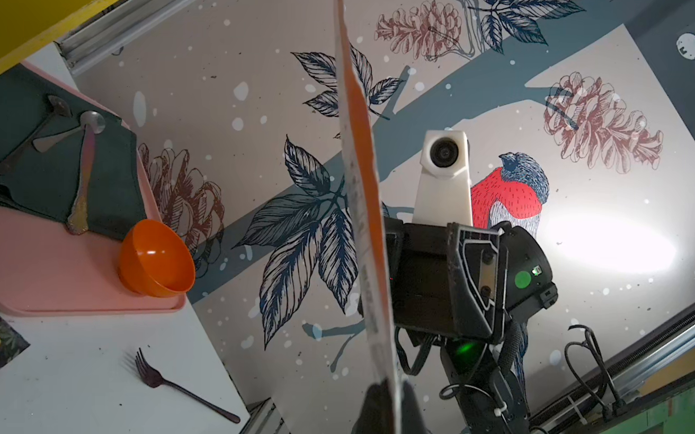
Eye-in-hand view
Between the point at 119,223 and the point at 210,98, the nearer to the camera turns out to be the point at 119,223.
The camera sees the point at 610,433 at a depth of 50.1 cm.
The camera is separated from the point at 592,433 by 49.6 cm.
The camera is separated from the point at 393,421 by 7.4 cm.
